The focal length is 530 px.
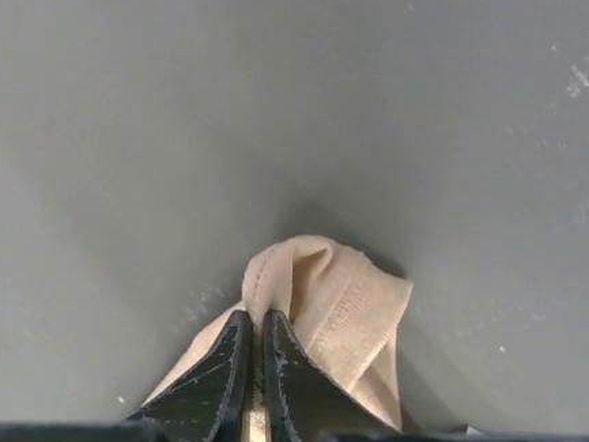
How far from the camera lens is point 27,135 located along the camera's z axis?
0.618 ft

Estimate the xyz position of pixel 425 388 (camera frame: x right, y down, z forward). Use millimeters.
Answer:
(44, 56, 177)

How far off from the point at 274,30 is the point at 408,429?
13.8 centimetres

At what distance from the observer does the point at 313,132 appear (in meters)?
0.16

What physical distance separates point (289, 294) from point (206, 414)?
7.7 cm

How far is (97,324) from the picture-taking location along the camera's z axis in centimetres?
20.7

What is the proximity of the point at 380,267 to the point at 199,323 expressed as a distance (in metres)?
0.07

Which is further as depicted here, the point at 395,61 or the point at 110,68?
the point at 110,68

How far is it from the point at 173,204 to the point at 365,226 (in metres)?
0.07

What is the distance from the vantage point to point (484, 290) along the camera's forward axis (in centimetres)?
16.2

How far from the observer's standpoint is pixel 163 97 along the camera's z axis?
17.0 centimetres

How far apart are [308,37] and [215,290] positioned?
0.09m

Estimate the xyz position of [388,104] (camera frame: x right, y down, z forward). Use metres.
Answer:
(0.026, -0.033, 0.153)

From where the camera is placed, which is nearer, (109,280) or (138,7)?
(138,7)

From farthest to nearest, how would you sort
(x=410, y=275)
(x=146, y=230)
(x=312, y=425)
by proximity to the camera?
(x=146, y=230) → (x=410, y=275) → (x=312, y=425)

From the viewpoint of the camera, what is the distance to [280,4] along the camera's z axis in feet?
0.50

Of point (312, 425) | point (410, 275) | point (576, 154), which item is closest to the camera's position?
point (312, 425)

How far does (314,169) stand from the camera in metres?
0.17

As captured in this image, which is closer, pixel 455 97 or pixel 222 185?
pixel 455 97

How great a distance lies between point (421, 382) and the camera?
177mm

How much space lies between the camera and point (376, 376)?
16.4 centimetres

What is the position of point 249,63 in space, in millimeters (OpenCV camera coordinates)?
(-13, -47, 160)

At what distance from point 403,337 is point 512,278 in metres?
0.04
